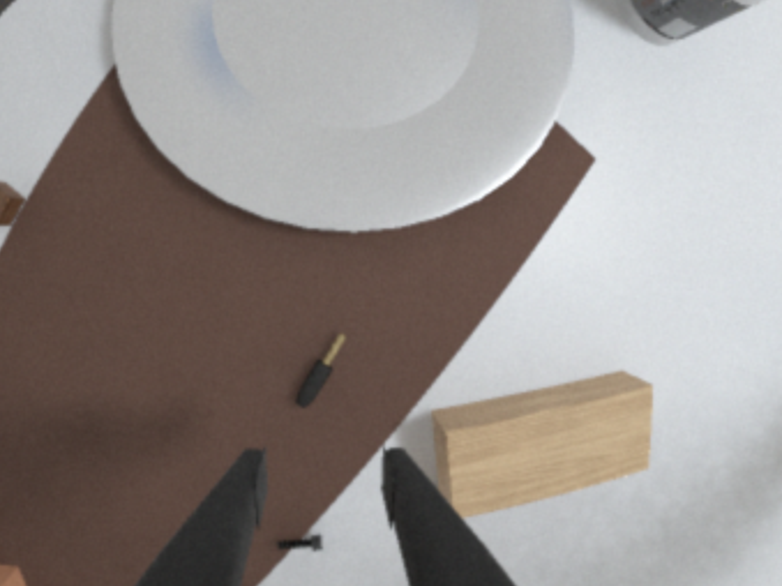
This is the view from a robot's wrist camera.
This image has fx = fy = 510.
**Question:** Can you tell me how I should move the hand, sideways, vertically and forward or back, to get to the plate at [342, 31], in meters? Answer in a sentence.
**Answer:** The arm brings its fingertips to the plate at [342, 31] by translating the gripper 0.010 metres to the right, 0.178 metres up and 0.117 metres forward.

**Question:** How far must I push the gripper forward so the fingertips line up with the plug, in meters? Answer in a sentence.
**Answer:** Only counting the approach direction, the plug is forward of the fingertip plane by 0.111 metres.

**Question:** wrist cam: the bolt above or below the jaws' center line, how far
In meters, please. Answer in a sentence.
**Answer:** In the end effector frame, the vertical misalignment between the approach axis and the bolt is 0.105 metres down.

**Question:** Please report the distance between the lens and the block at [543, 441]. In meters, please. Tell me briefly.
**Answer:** The block at [543, 441] sits 0.242 metres from the camera.

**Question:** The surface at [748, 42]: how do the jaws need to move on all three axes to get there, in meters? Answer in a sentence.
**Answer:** The arm brings its fingertips to the surface at [748, 42] by translating the gripper 0.301 metres to the right, 0.226 metres up and 0.124 metres forward.

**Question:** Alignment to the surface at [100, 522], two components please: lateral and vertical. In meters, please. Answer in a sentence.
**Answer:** Before approaching the surface at [100, 522], the arm must first move 0.141 metres to the left and 0.103 metres down.

